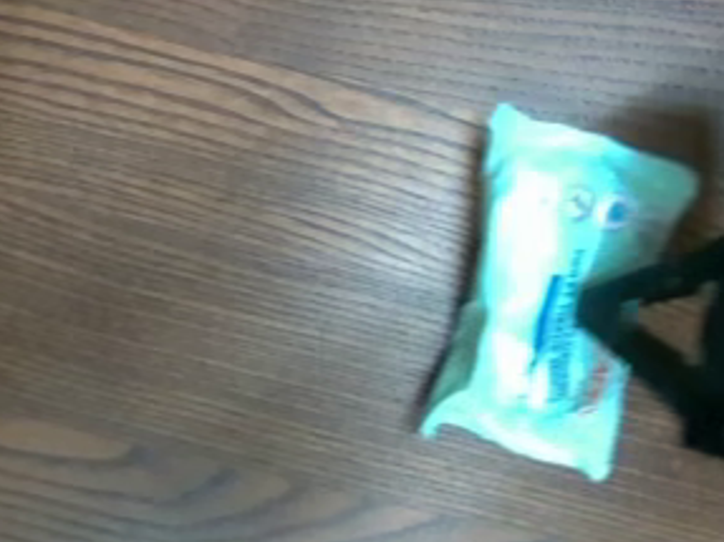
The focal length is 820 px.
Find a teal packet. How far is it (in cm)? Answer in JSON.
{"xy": [586, 202], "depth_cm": 30.4}
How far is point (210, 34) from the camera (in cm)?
32.2
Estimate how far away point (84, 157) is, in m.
0.329
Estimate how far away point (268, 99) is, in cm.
32.5
